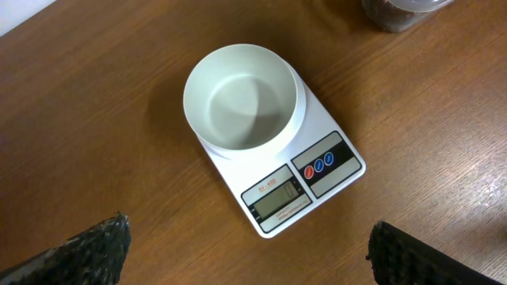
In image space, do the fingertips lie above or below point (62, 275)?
Above
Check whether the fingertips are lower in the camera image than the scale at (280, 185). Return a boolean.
True
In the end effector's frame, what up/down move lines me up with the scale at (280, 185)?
Down by 0.108 m
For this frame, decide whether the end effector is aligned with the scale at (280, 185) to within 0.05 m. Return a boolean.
False
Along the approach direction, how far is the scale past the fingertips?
0.182 m
